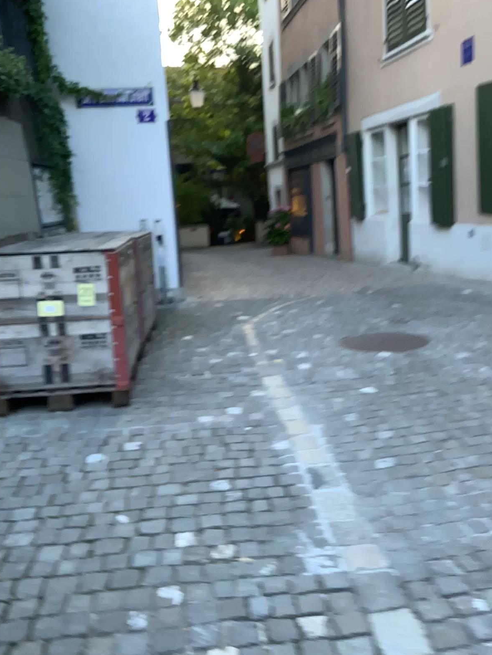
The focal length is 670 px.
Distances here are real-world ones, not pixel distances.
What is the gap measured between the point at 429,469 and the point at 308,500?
579mm

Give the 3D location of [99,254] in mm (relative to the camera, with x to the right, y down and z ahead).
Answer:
(-858, -428, 3902)

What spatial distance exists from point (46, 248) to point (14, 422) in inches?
39.7

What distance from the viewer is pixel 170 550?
2402mm

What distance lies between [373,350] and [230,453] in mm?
1933

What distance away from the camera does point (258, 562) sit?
2295mm

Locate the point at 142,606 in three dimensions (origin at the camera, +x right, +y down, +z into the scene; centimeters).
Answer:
(-32, 86, 211)

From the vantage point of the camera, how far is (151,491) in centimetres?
286

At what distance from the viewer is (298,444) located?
3.29m

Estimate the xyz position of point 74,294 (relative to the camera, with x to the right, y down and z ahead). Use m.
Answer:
(-1.00, -0.19, 3.92)

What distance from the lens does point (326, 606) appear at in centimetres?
204

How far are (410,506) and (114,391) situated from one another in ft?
6.80

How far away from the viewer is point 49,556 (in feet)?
7.91

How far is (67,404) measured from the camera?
4099 millimetres

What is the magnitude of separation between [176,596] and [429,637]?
0.77 meters

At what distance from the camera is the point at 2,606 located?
2.16 meters

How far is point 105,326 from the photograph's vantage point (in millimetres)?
3952
